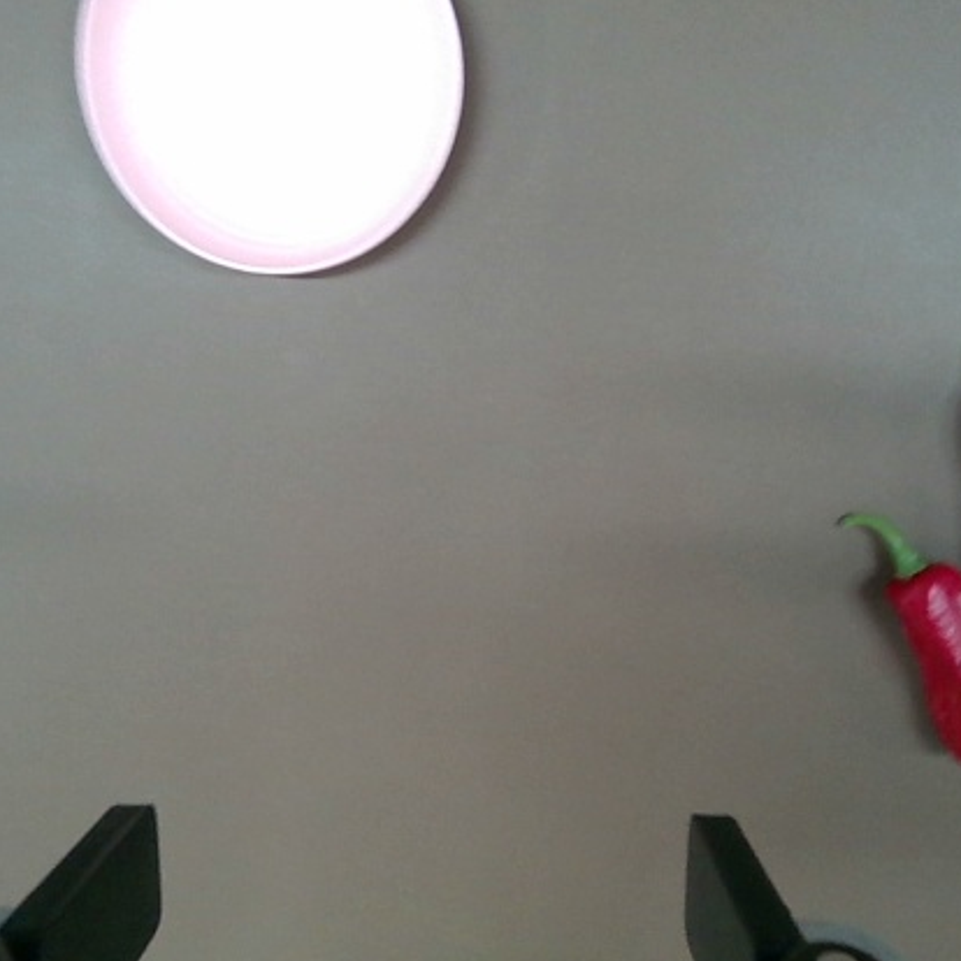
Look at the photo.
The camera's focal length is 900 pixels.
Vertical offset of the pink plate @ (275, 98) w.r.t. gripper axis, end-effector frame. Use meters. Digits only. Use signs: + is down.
-0.262
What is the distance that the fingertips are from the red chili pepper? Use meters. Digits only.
0.449
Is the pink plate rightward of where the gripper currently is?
No
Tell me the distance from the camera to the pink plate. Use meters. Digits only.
0.480
